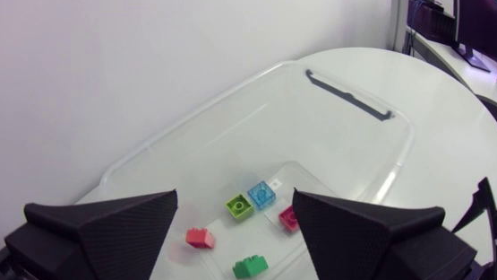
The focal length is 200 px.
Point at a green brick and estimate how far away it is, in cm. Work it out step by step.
Position in the image: (239, 206)
Opposite edges: (232, 198), (247, 217)
Size in pixels = sqrt((247 - 232)**2 + (217 - 198)**2) = 24 px
Physical size ~ 3.7 cm
Distance = focal length * physical size / size in pixels = 200 * 3.7 / 24 = 30.8 cm
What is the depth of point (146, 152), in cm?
19.0
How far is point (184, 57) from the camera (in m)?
0.408
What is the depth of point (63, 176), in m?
0.352
